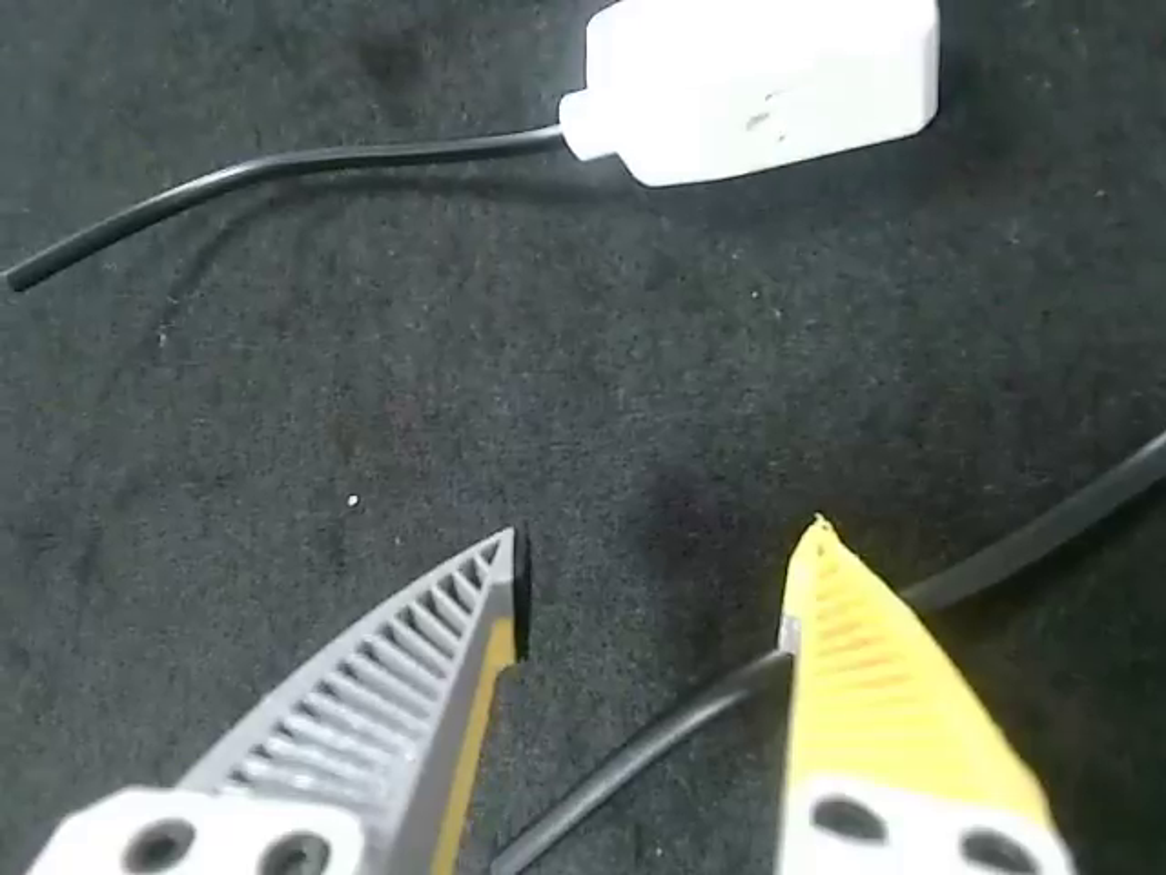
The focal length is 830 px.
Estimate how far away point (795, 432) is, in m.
0.135
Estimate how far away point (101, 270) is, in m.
0.196
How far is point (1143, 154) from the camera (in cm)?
12.2
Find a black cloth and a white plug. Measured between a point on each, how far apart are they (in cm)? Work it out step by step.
Black cloth: at (897, 338), depth ≈ 13.1 cm
White plug: at (705, 90), depth ≈ 12.1 cm
Difference in the image plane ≈ 4.7 cm
Depth difference = 13.1 - 12.1 = 1.0 cm
Straight-line distance = √(difference in the image plane² + depth difference²) = √(4.7² + 1.0²) = 4.8 cm
